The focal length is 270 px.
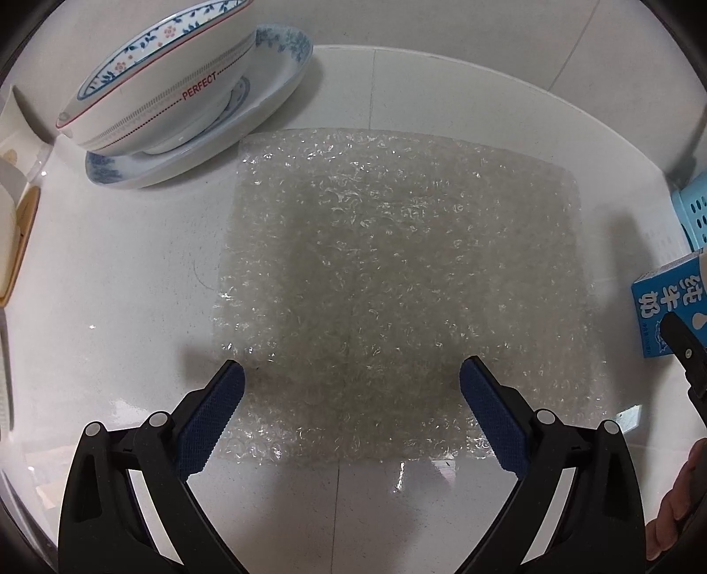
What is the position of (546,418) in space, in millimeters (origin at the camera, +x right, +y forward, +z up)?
(61, 61, -40)

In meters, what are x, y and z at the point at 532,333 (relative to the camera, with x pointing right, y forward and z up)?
(0.097, 0.121, -0.023)

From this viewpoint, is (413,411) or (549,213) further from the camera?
(549,213)

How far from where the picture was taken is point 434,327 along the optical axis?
122 mm

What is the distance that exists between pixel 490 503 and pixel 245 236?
0.198 m

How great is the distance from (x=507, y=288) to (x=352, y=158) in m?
0.112

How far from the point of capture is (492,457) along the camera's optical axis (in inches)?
4.22

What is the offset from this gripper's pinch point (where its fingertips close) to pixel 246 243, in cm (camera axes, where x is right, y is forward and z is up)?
(-5.3, 0.1, 5.9)

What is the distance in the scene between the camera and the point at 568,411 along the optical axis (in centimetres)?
11.0

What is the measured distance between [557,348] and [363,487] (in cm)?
12.8

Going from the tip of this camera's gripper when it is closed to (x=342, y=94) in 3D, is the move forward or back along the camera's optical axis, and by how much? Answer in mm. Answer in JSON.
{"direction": "forward", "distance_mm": 30}

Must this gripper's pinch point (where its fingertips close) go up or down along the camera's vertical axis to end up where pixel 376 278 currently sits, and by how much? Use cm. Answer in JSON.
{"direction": "up", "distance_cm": 4.0}

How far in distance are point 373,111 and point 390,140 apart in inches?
1.25

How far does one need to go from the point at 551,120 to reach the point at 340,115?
0.203 meters

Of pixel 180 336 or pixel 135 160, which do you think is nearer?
pixel 180 336

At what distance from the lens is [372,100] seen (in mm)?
159

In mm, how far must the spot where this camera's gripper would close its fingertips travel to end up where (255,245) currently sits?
75

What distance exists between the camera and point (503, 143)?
153 mm

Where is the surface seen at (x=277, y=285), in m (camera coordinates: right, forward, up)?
(-0.035, 0.126, 0.003)

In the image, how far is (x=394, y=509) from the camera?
0.333 feet

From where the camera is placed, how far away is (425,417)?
0.112 metres

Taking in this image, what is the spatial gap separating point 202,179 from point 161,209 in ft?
0.109

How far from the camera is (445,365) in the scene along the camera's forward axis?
0.118 m

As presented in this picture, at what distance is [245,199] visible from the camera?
13.8 cm
